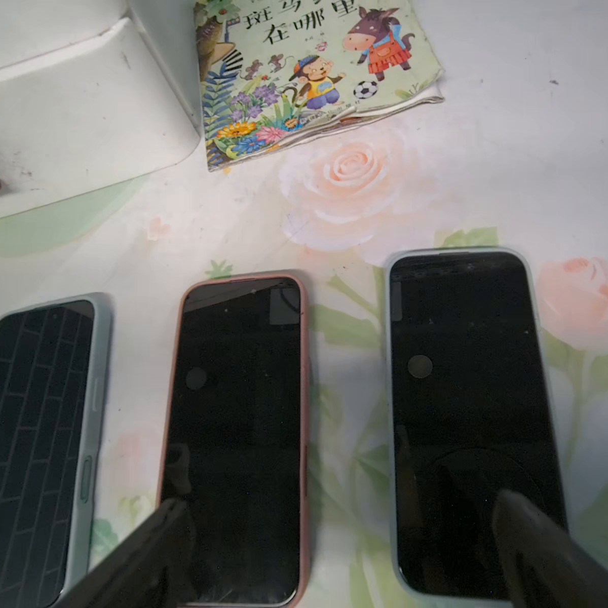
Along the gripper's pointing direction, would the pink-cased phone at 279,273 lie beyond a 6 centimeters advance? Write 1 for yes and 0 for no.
1

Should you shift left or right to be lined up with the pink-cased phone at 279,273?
Left.

